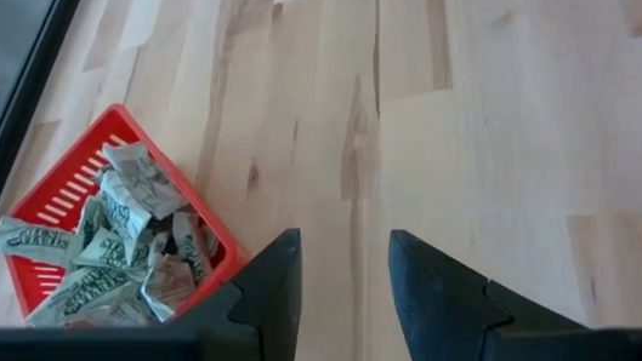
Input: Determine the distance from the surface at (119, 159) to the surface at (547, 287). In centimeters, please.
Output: approximately 23.7cm
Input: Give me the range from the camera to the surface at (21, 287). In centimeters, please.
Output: approximately 21.3cm
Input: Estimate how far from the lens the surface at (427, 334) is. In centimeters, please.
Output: approximately 8.0cm
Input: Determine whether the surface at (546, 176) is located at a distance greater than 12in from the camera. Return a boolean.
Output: false
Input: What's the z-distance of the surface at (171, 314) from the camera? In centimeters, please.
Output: approximately 17.0cm
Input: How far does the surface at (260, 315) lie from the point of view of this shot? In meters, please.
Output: approximately 0.062m
